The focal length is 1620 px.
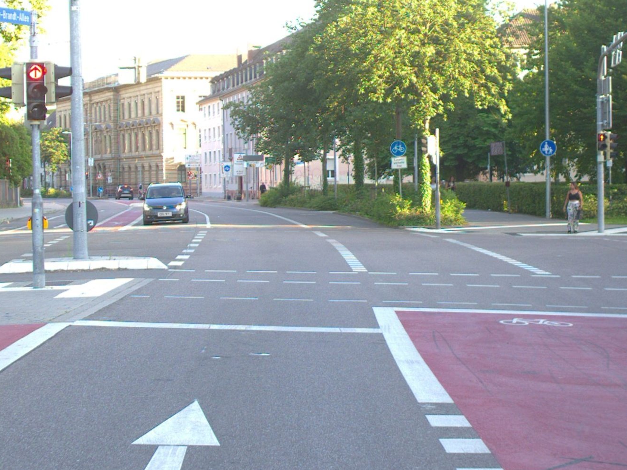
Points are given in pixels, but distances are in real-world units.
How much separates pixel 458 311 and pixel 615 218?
102ft

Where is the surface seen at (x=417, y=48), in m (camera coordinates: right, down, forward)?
(3.59, -6.40, 55.99)

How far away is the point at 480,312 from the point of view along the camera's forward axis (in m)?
19.8

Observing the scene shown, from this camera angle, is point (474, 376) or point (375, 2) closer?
point (474, 376)

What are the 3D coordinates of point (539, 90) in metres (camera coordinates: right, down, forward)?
(9.47, -6.04, 68.10)

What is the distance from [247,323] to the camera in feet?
57.4

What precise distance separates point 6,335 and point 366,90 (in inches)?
1705

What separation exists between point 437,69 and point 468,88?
3.97ft

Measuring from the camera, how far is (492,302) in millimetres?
21637

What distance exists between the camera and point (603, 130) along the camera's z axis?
59.8m

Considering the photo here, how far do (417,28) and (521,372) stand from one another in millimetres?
44544

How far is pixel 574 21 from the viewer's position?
6695 cm

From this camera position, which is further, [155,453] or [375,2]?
[375,2]

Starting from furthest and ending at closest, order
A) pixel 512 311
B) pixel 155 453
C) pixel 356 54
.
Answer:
pixel 356 54, pixel 512 311, pixel 155 453

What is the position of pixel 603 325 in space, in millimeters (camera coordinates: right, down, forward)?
(3294, 1017, 18521)

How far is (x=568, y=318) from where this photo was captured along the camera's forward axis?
19226 mm

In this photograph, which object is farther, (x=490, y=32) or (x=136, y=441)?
(x=490, y=32)

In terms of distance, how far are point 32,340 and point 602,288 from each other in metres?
12.4

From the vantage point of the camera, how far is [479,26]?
177 feet

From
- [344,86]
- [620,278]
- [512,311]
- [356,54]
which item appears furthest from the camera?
[344,86]

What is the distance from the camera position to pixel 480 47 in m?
53.7

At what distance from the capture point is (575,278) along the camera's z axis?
91.4 ft

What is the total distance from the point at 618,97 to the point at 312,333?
35.0 meters
